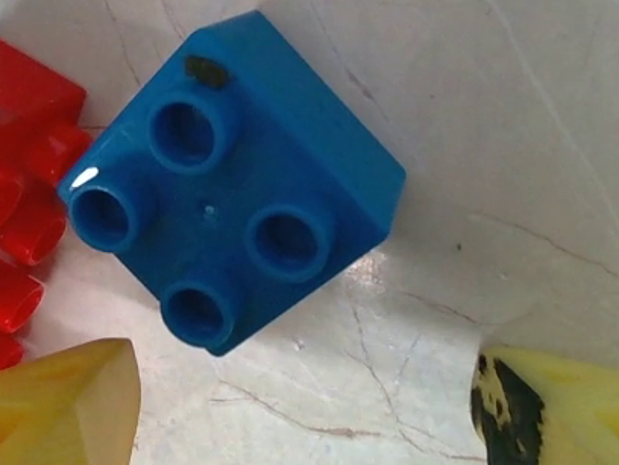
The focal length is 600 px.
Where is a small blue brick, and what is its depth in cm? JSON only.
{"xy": [235, 184], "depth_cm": 6.9}
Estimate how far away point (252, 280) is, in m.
0.07
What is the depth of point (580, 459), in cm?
6.2
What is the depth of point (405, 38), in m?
0.08
